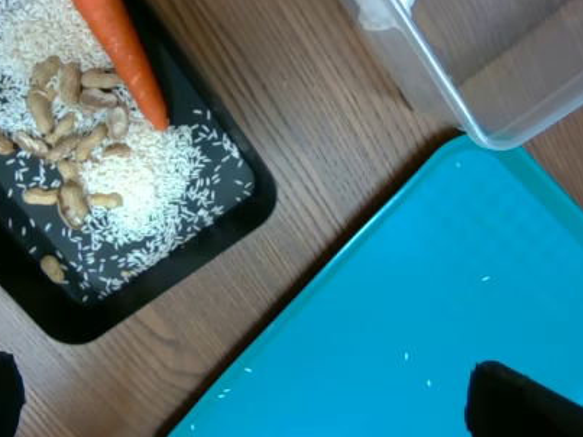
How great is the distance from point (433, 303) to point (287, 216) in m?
0.145

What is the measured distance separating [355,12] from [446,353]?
0.939 ft

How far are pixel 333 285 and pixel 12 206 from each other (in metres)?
0.246

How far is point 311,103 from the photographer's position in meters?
0.336

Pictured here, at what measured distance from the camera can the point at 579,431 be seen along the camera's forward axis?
0.071 m

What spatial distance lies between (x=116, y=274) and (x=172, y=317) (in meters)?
0.056

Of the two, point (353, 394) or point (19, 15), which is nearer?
point (19, 15)

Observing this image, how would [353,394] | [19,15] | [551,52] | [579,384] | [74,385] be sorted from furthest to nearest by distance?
[579,384], [353,394], [74,385], [551,52], [19,15]

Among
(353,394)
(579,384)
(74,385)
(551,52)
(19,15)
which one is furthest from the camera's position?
(579,384)

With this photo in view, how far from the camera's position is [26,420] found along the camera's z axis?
0.365 m

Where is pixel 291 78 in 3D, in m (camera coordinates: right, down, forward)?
(-0.001, -0.097, 0.328)

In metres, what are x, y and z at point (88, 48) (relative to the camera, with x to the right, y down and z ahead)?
(-0.132, -0.111, 0.292)

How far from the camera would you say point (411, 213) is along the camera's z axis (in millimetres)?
371

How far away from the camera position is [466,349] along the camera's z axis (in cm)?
41.8

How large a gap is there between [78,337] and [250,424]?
16.8cm

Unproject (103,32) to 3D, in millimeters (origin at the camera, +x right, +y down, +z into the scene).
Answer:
(-115, -114, 275)

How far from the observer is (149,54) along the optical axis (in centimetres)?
30.3

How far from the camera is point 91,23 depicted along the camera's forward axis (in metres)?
0.274

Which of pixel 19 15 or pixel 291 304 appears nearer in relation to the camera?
pixel 19 15

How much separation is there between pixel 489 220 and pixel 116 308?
0.975 ft

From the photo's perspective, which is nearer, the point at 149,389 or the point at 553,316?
the point at 149,389

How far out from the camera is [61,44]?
0.946 ft

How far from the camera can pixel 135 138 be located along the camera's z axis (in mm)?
313
